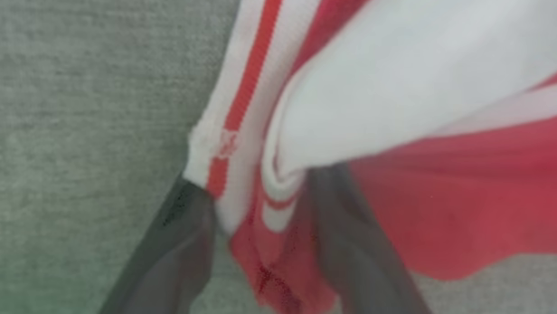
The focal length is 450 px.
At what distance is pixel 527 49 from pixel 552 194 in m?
0.043

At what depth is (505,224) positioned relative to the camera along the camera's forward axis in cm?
10.6

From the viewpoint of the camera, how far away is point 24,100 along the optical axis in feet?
0.271

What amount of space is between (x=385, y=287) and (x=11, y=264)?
2.81 inches

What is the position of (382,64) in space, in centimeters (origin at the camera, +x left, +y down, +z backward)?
(-1.9, -1.7, -8.1)

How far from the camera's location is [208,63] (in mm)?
88

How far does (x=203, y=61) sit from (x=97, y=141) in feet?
0.086

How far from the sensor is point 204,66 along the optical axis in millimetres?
88

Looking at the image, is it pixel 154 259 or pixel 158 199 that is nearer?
pixel 154 259

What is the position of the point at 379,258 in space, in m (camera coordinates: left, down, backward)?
(-0.016, 0.016, -0.071)

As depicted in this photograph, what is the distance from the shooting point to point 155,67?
86 mm

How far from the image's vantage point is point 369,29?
0.079 m

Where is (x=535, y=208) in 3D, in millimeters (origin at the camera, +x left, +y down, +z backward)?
(-62, 12, -106)

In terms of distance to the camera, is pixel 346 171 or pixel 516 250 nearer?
pixel 346 171

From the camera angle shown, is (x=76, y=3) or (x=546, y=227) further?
(x=546, y=227)

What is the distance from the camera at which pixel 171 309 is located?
2.64 inches

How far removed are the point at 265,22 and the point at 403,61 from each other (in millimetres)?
28

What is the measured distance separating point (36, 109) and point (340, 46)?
0.058m

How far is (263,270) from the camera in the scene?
97mm

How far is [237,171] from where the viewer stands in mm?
90

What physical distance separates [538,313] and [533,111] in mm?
61
